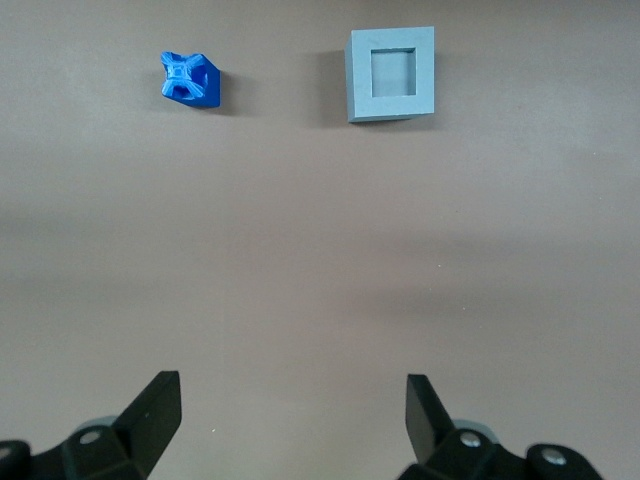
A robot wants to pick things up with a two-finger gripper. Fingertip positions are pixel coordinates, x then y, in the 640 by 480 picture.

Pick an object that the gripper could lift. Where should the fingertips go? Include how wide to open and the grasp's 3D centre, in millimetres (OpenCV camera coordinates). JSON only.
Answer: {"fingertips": [[185, 105], [187, 51]], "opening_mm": 58, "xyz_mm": [-155, -182, 430]}

